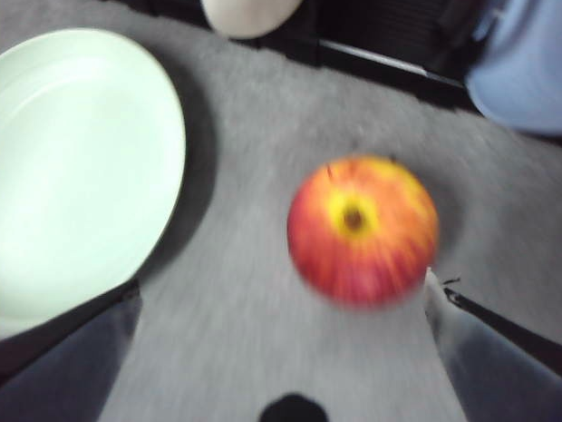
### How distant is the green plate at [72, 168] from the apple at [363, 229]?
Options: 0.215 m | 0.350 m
0.215 m

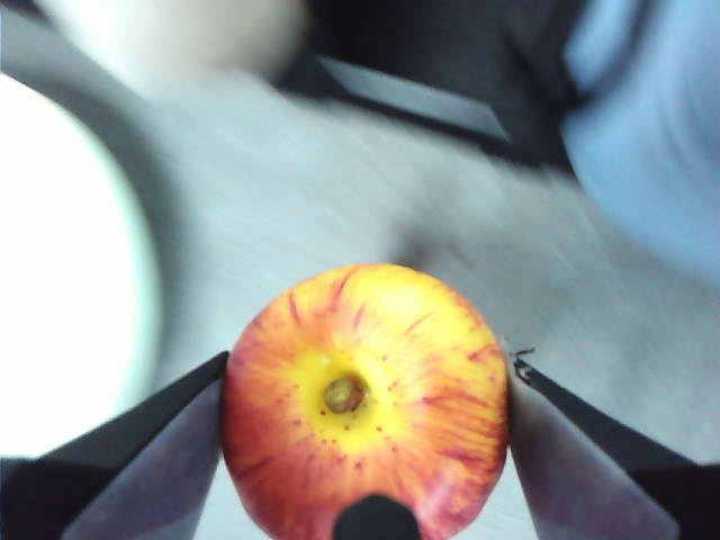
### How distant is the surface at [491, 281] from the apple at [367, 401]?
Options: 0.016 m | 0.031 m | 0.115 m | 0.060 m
0.115 m

